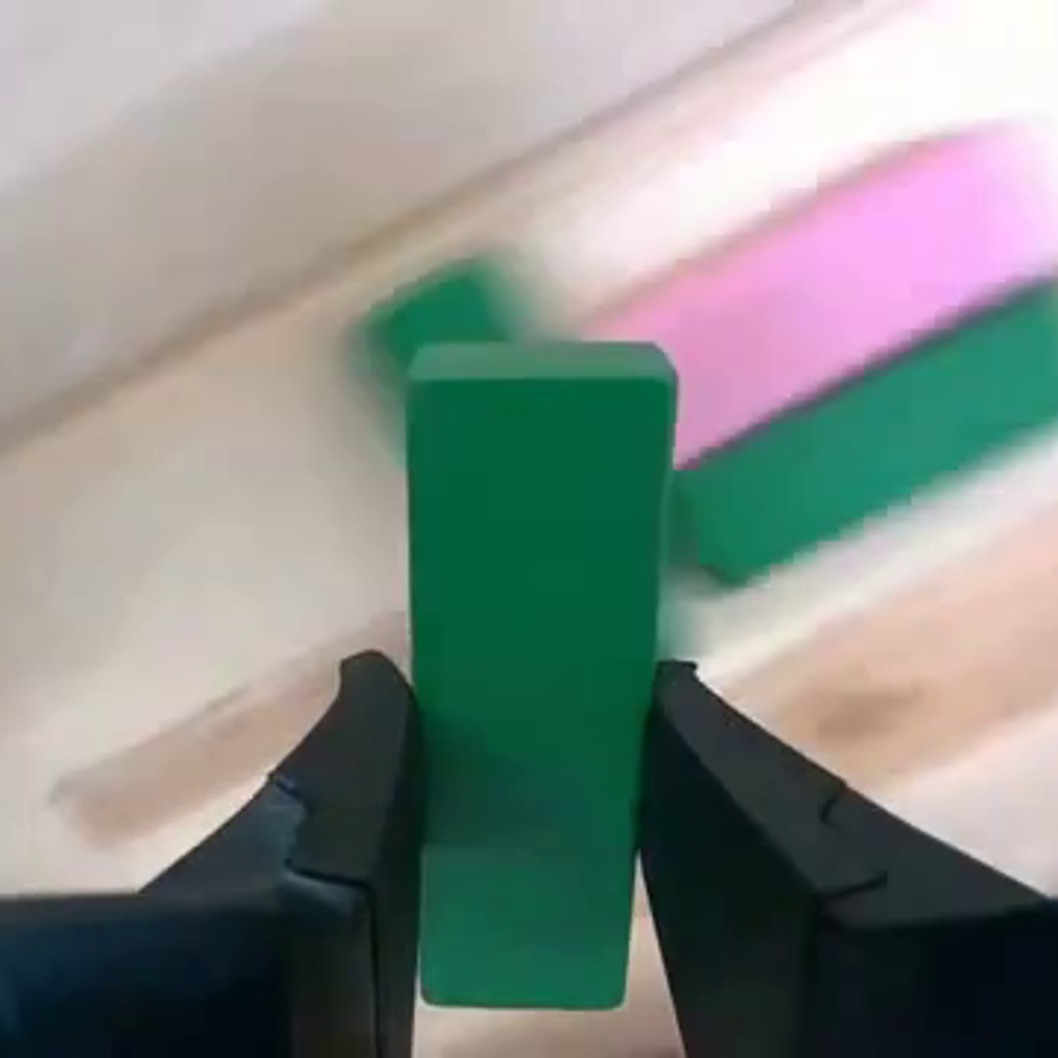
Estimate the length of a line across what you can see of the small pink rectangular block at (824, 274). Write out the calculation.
Actual size: about 2.7 cm
Edge pixels: (790, 209), (871, 362)
Size in pixels = sqrt((871 - 790)^2 + (362 - 209)^2) = 173 px
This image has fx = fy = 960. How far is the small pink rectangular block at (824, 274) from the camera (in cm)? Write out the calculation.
Distance from the camera = focal length * actual size / size in pixels = 960 * 2.7 / 173 = 15.0 cm
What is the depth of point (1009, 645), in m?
0.19
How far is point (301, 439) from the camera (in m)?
0.15
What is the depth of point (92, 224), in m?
0.14
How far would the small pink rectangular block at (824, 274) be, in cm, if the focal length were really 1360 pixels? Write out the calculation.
Distance from the camera = focal length * actual size / size in pixels = 1360 * 2.7 / 173 = 21.2 cm
